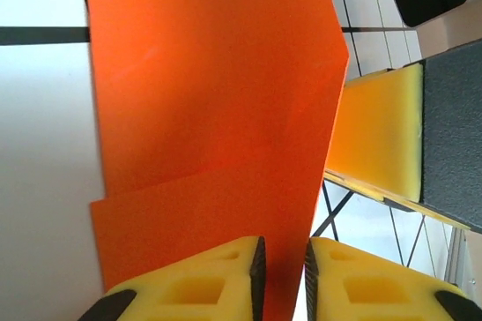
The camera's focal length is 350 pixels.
The gripper is lined up with the sheet at (203,80) once it moves 2.8 centimeters to the left and 3.3 centimeters up.
In the gripper's forward direction, the gap from the tips to the sheet at (203,80) measures 4.6 centimeters.
